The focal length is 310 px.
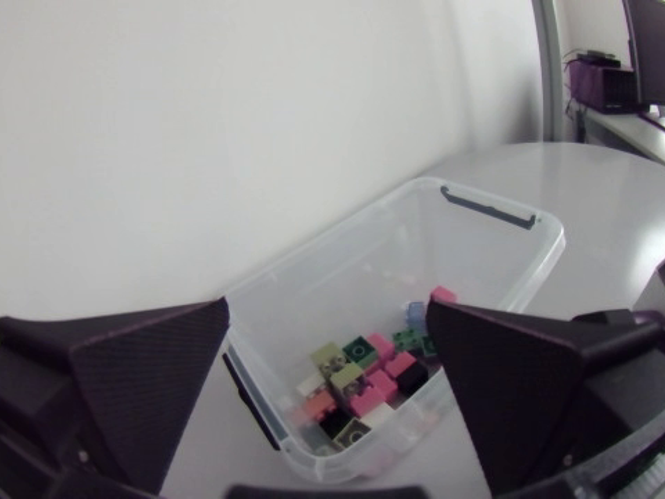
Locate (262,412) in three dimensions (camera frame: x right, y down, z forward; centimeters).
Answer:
(-4.4, 10.5, 18.0)

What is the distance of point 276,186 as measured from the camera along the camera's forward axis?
1.850 feet

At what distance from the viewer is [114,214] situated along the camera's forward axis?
1.343 ft

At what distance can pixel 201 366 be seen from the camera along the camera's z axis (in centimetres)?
8.8

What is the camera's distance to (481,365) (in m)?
0.075

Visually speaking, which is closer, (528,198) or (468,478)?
(468,478)

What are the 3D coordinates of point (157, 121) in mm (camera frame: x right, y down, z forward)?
(-270, -192, 399)

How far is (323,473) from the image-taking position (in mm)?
132

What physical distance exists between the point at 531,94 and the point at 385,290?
1.267 m

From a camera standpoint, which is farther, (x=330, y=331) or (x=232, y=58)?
(x=232, y=58)

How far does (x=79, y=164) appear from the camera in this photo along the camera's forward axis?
348 mm

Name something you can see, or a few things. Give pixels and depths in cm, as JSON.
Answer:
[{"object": "container", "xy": [495, 211], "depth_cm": 29.2}]

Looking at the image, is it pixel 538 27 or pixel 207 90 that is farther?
pixel 538 27

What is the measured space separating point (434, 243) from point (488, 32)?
884 millimetres

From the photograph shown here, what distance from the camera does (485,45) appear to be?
0.767 m

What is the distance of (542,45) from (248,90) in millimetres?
812

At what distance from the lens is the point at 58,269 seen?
0.373 m

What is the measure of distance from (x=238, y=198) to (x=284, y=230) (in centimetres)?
11.8
